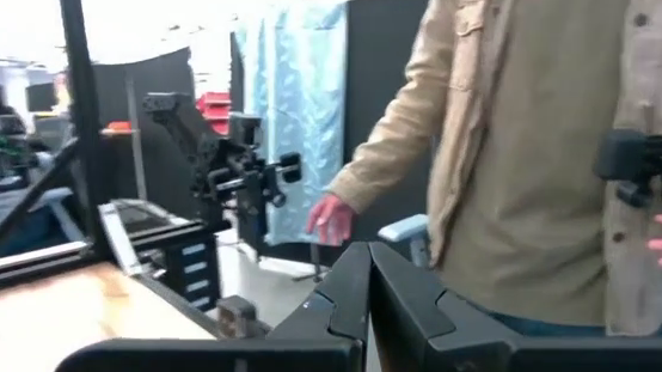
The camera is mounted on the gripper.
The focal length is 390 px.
how far between the spot at pixel (x=84, y=157) and the person at (x=523, y=154)
Options: 110.7 centimeters | 73.2 centimeters
Answer: 73.2 centimeters
how far between the spot at pixel (x=386, y=290) and the spot at pixel (x=373, y=30)
Options: 221.9 centimeters | 124.1 centimeters
Answer: 221.9 centimeters
how far between the spot at pixel (x=96, y=305) and the spot at pixel (x=219, y=365)
Options: 36.2 centimeters | 120.3 centimeters | 219.3 centimeters | 66.0 centimeters
Answer: 66.0 centimeters
how far between the spot at pixel (x=349, y=56) and the spot at pixel (x=294, y=196)
Options: 43.8 centimeters | 92.9 centimeters
Answer: 92.9 centimeters
What's the z-distance of the spot at pixel (x=349, y=56) from the camera?
Options: 222.7 centimeters | 102.2 centimeters
Answer: 222.7 centimeters
Could you estimate how far the person at (x=523, y=154) is from the camera?
Options: 75.4 centimeters | 52.0 centimeters | 109.1 centimeters
Answer: 52.0 centimeters
Tell me the distance from the viewpoint to the spot at pixel (x=84, y=157).
Options: 70.1 centimeters | 132.1 centimeters
Answer: 70.1 centimeters
